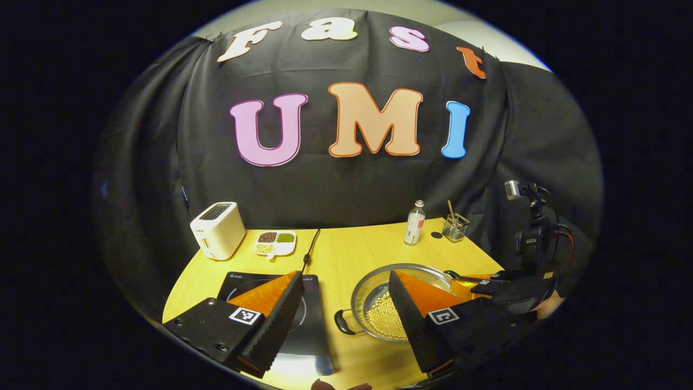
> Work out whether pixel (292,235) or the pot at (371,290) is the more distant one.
pixel (292,235)
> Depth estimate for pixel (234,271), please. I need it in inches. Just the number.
16.3
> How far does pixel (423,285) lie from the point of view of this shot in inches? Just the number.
4.4
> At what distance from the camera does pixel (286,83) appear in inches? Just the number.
17.4
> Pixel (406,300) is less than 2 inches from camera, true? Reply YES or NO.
NO
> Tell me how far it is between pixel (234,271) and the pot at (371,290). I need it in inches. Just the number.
16.5
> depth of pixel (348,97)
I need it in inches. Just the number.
19.0
